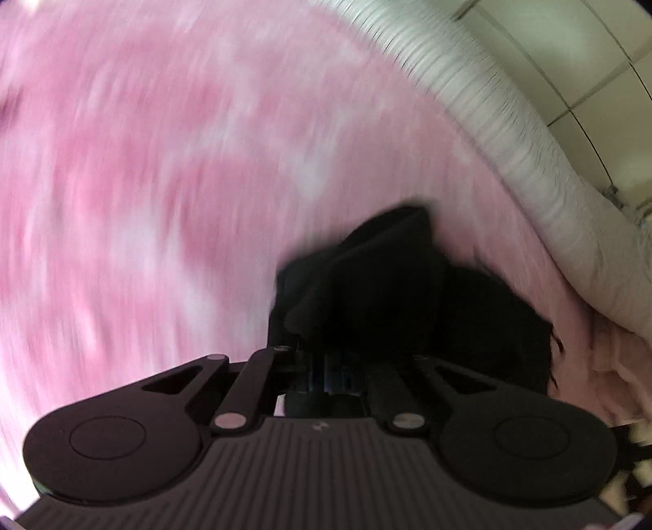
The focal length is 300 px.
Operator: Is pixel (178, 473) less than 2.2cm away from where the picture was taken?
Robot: Nope
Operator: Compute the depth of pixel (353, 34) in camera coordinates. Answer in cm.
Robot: 44.2cm
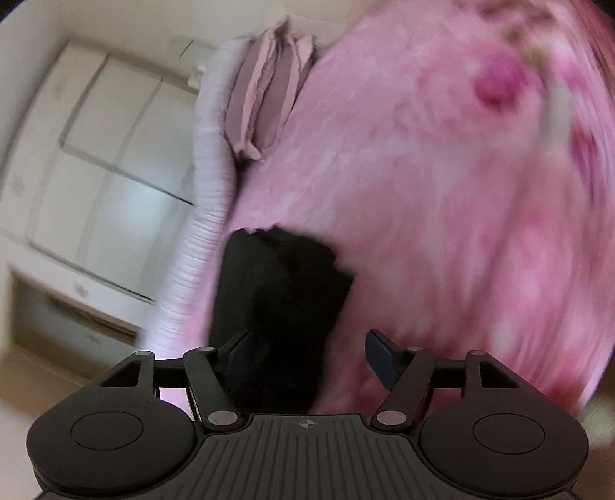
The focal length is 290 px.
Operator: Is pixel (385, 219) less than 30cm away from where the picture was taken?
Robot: Yep
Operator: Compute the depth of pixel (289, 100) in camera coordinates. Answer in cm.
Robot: 67.0cm
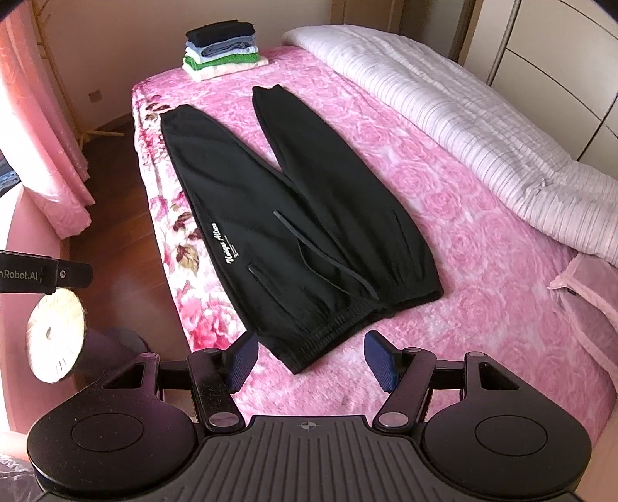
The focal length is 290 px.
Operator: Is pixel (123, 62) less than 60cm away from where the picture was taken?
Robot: Nope
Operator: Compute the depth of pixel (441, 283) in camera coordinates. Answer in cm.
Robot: 55.0cm
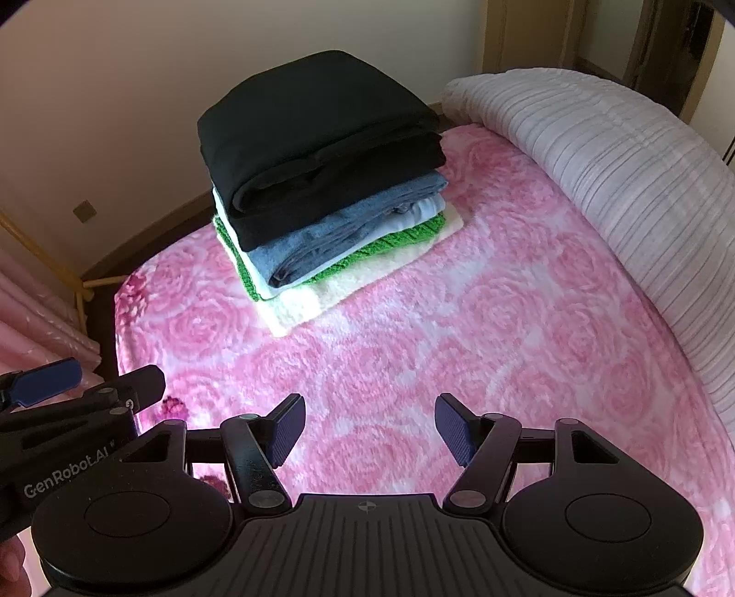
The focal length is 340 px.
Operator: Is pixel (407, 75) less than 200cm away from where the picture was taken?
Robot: Yep
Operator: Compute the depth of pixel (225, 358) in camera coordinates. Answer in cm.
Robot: 45.7cm
